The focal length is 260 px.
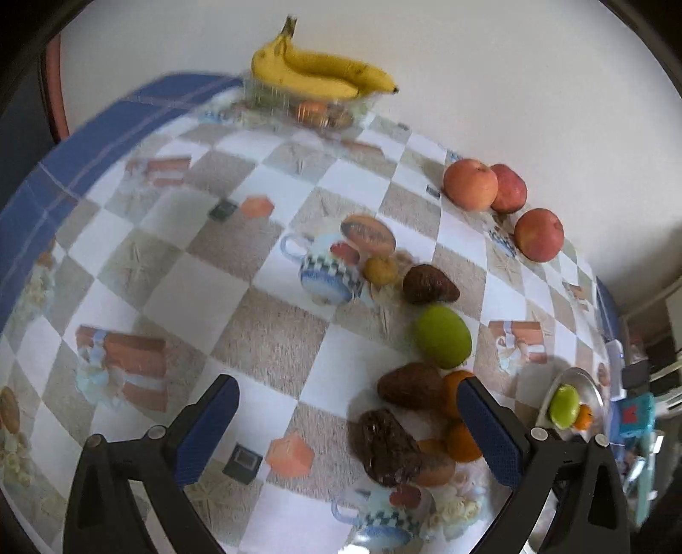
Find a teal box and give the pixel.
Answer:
[634, 416]

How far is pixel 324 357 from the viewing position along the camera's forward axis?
6.97 inches

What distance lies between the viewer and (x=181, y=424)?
0.067 metres

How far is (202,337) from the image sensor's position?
158 millimetres

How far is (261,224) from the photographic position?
207 millimetres

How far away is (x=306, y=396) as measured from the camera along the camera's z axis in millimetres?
162

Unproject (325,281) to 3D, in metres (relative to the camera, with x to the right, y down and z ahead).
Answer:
(-0.015, -0.014, 0.202)

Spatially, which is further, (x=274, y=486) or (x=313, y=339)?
(x=313, y=339)

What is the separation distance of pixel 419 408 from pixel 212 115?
1.368 ft

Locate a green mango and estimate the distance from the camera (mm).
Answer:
[443,336], 175 mm

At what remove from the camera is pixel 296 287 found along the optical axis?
194mm

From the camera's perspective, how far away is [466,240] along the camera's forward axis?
10.40 inches

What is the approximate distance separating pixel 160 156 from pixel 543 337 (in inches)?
19.35

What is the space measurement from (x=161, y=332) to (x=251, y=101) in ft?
1.140

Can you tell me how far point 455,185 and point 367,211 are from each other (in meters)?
0.128

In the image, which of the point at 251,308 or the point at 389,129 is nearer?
the point at 251,308

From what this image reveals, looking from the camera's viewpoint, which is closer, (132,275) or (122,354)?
(122,354)

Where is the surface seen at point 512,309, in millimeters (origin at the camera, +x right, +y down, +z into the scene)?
(181, 11, 244)

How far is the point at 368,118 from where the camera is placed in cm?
34.7
